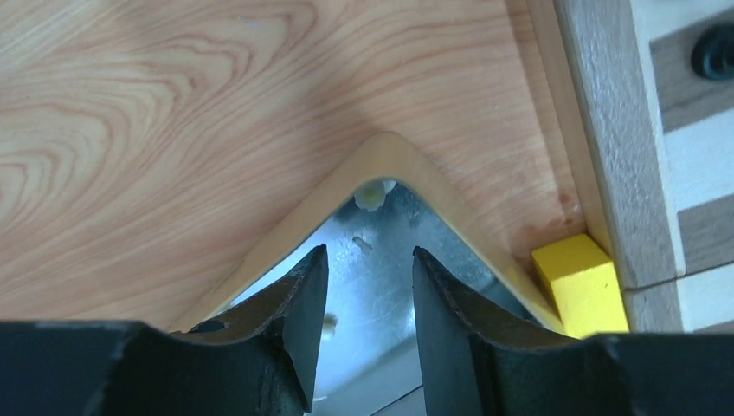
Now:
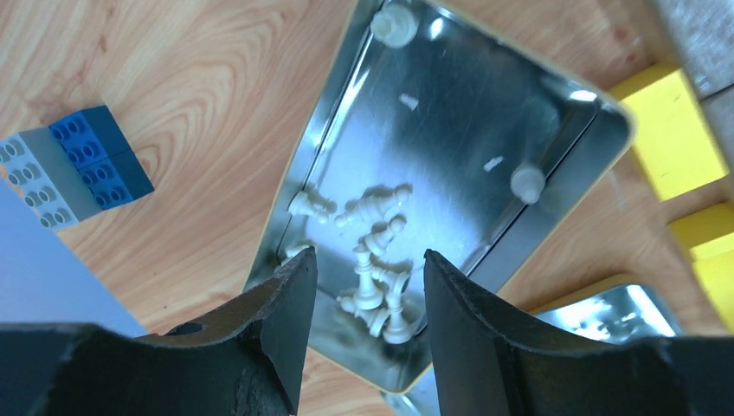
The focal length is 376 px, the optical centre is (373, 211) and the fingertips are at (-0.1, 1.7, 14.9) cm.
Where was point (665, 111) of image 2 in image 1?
[595, 294]
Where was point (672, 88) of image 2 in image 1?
[604, 277]
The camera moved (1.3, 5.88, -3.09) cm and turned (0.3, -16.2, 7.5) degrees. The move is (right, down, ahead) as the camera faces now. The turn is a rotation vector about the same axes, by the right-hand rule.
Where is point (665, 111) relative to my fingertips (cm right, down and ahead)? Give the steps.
In image 1: (595, 294)
Lens distortion: small
Corrected for the turn = (595, 294) rotated by (-0.3, 16.2, -7.5) degrees = (786, 272)
Parallax in y = 272 - 111 = 161 px
Pixels from centre = 272 - 211 = 61 px
Depth = (focal length * move down - pixels from centre * move ahead) / parallax = (376 * 5.88 - 61 * (-3.09)) / 161 = (2210.88 - (-188.49)) / 161 = 2399.37 / 161 = 14.9 cm
Right of the camera = (x - centre x) * depth / focal length = (665 - 373) * 14.9 / 376 = 11.6 cm
Down from the camera = (y - centre y) * depth / focal length = (111 - 211) * 14.9 / 376 = -4.0 cm
Offset = (right, down, depth) - fingertips = (11.6, -4.0, 14.9) - (-0.1, 1.7, 14.9) = (11.7, -5.7, 0.0) cm
Would the fingertips close on that exact spot? no
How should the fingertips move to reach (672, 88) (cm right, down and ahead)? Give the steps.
In image 1: (604, 277)
Lens distortion: small
Corrected for the turn = (604, 277) rotated by (-0.3, 16.2, -7.5) degrees = (797, 250)
Parallax in y = 250 - 88 = 162 px
Pixels from centre = 250 - 211 = 39 px
Depth = (focal length * move down - pixels from centre * move ahead) / parallax = (376 * 5.88 - 39 * (-3.09)) / 162 = (2210.88 - (-120.51)) / 162 = 2331.39 / 162 = 14.4 cm
Right of the camera ~ 11.6 cm
Down from the camera ~ -4.8 cm
Offset = (right, down, depth) - fingertips = (11.6, -4.8, 14.4) - (-0.1, 1.7, 14.9) = (11.7, -6.5, -0.5) cm
Would the fingertips close on that exact spot? no
